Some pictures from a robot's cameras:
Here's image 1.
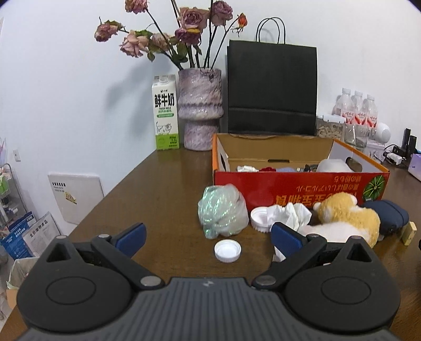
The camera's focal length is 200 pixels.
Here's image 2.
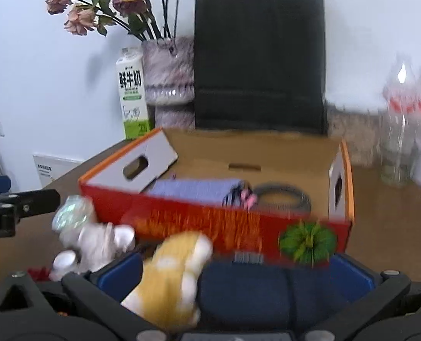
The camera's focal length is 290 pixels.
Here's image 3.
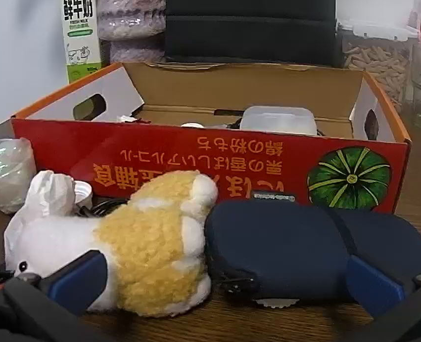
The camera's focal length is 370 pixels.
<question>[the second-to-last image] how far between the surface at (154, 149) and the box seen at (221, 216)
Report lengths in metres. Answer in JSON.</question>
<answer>{"value_m": 0.26}</answer>
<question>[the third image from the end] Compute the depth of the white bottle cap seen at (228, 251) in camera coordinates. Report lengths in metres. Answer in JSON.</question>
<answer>{"value_m": 0.21}</answer>
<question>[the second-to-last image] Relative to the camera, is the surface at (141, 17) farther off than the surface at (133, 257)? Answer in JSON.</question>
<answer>{"value": true}</answer>
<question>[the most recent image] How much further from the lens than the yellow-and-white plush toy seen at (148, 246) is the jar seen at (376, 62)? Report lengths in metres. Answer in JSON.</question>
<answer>{"value_m": 0.29}</answer>
